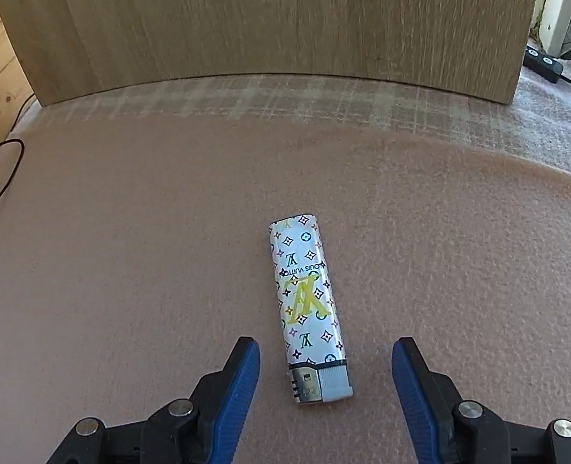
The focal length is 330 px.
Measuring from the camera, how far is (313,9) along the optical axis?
0.580ft

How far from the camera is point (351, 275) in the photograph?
0.467ft

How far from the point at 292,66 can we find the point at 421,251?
0.16 meters

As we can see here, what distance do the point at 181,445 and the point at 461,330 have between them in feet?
0.37

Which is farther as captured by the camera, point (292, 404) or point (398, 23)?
point (398, 23)

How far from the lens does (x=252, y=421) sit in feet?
0.40

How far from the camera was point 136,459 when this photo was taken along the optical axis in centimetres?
6.1

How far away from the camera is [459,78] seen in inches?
6.83

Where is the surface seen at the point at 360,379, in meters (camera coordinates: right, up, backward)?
(0.029, -0.059, -0.121)

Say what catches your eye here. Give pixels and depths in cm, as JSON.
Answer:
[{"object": "silver patterned lighter", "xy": [308, 306], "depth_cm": 13.0}]

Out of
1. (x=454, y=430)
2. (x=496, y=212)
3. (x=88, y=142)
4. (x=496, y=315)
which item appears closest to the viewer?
(x=454, y=430)

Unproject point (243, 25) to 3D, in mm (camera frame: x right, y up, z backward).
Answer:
(-34, 148, -202)

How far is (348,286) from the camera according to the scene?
0.14 meters

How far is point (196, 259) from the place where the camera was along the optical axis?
167mm

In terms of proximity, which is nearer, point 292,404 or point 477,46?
point 292,404

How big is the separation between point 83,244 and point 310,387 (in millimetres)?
178

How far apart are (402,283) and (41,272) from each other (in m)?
0.24

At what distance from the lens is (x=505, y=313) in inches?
4.57
